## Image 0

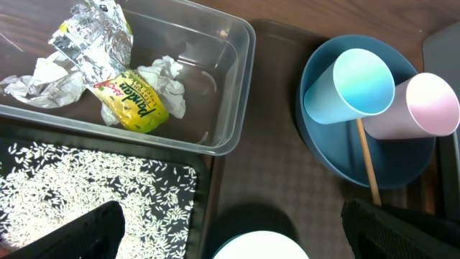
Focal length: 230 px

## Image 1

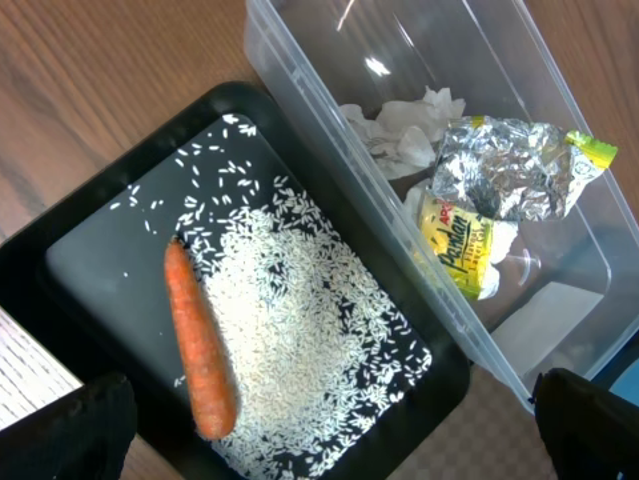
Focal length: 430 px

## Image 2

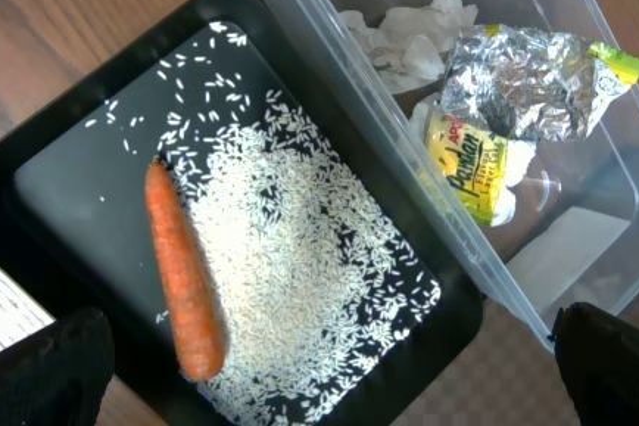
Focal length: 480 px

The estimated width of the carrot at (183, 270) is 1in.
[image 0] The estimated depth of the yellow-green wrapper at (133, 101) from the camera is 10in.
